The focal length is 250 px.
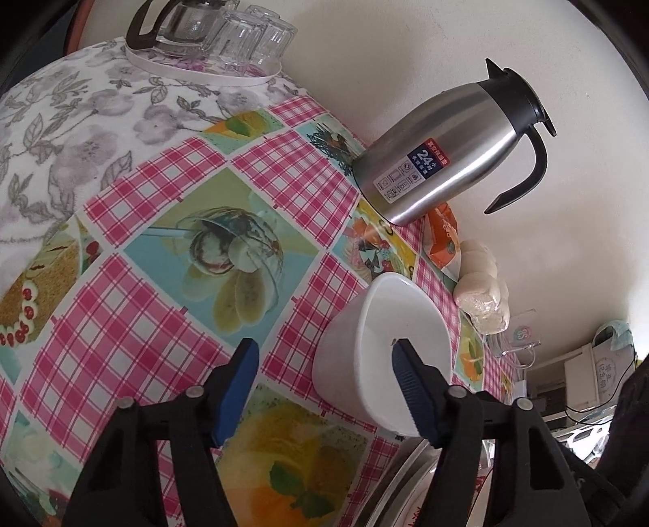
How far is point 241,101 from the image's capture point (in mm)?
237

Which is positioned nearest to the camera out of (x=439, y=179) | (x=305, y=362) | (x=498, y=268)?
(x=305, y=362)

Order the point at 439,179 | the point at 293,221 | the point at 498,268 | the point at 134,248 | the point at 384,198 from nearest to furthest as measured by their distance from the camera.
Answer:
the point at 134,248, the point at 293,221, the point at 439,179, the point at 384,198, the point at 498,268

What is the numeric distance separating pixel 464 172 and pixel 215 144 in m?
0.271

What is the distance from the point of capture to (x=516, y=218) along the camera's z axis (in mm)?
382

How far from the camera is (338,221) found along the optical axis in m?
0.253

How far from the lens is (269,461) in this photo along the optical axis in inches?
5.07

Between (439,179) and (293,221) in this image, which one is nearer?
(293,221)

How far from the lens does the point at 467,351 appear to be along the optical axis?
340 mm

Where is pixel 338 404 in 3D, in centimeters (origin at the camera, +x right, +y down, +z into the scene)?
(1.0, 8.5, 15.2)

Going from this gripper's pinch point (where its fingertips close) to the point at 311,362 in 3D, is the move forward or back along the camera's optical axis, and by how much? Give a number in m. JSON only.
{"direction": "forward", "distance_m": 0.049}

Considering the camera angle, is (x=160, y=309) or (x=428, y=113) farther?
(x=428, y=113)

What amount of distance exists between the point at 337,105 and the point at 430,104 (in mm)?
205

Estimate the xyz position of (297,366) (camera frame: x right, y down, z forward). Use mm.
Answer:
(-19, 63, 171)

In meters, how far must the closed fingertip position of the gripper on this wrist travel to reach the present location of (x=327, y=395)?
0.054

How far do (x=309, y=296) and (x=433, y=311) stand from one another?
0.104 metres

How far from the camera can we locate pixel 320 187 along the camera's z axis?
0.256m

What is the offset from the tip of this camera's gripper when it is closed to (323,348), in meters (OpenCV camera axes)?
(0.000, 0.012, 0.034)

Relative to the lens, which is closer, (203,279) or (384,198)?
(203,279)

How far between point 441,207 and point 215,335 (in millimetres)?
375

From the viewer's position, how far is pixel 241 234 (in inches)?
7.07

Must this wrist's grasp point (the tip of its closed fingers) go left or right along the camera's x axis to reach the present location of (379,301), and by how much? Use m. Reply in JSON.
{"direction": "right", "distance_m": 0.044}

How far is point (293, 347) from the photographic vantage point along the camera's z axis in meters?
0.174

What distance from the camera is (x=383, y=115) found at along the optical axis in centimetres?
35.6

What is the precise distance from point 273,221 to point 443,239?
25.3cm

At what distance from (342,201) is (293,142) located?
95 millimetres

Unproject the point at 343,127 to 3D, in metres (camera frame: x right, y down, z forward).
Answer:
(0.033, -0.252, 0.357)
